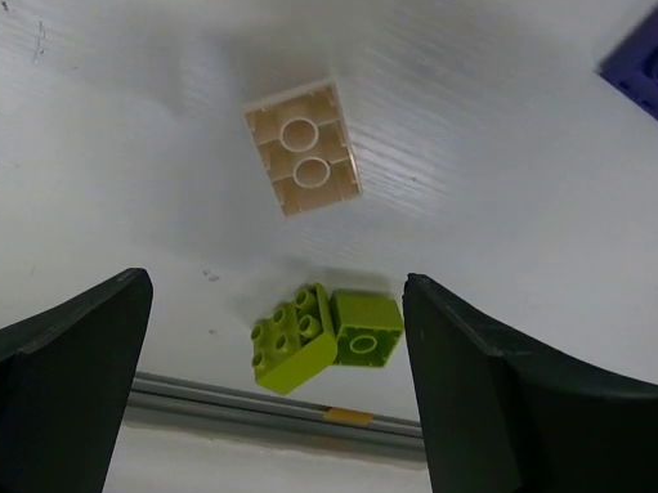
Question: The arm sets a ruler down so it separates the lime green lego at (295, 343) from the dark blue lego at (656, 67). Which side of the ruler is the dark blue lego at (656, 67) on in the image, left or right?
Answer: Right.

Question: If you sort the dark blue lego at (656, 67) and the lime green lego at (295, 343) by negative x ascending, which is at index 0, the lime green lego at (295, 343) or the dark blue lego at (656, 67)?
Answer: The dark blue lego.

